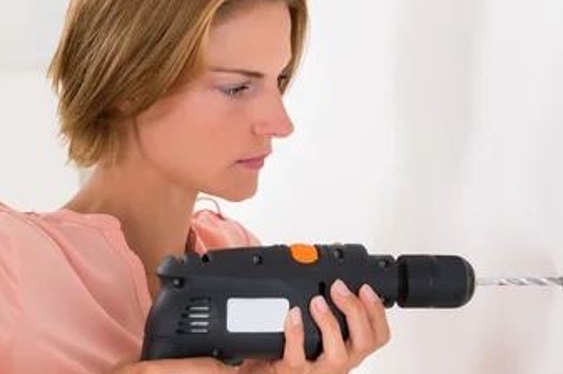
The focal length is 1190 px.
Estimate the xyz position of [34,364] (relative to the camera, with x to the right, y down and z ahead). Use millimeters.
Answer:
(-220, 158, 1055)

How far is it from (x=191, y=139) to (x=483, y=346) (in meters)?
0.35

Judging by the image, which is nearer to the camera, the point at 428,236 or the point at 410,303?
the point at 410,303

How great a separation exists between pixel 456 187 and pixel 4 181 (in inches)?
62.6

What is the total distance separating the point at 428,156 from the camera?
1245 millimetres

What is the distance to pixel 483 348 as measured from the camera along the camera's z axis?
1.15 meters

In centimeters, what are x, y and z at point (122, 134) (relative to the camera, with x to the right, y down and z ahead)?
(-16, -5, 120)

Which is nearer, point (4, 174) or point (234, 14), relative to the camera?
point (234, 14)

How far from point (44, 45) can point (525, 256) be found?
2.06 metres

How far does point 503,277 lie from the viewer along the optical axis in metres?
1.03

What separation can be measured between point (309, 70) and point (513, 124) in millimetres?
555

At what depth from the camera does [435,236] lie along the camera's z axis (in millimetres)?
1247

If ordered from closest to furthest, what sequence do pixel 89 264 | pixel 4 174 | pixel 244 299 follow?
pixel 244 299, pixel 89 264, pixel 4 174

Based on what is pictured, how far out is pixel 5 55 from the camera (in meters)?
2.90

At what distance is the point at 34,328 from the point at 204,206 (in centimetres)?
109

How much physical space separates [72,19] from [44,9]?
1.81m

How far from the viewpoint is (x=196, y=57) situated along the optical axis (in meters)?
1.09

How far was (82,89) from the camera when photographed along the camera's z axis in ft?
3.78

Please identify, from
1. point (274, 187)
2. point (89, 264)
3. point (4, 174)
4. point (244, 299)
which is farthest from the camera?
point (4, 174)

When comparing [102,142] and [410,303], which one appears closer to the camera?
[410,303]

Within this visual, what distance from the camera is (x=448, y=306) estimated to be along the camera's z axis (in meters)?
0.99

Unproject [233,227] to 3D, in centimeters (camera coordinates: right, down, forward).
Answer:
(-6, 5, 141)

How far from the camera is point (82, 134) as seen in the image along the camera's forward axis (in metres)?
1.19
